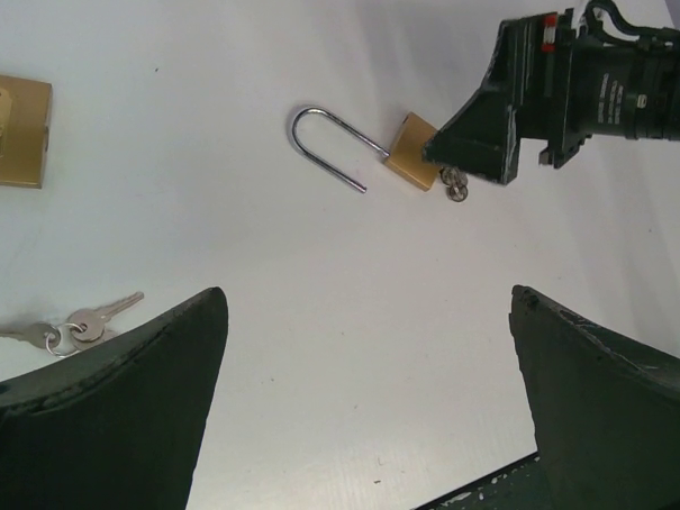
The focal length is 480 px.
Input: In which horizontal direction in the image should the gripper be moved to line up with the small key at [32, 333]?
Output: left
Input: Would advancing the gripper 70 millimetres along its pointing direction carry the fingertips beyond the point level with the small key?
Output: Yes
